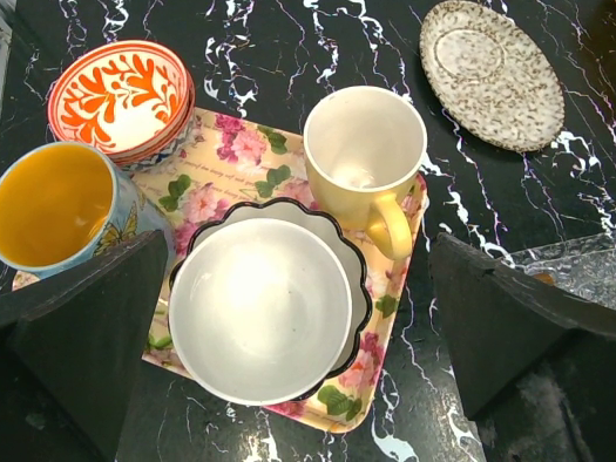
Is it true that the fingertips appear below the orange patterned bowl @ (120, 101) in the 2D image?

yes

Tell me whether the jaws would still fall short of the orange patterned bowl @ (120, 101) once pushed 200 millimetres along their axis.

yes

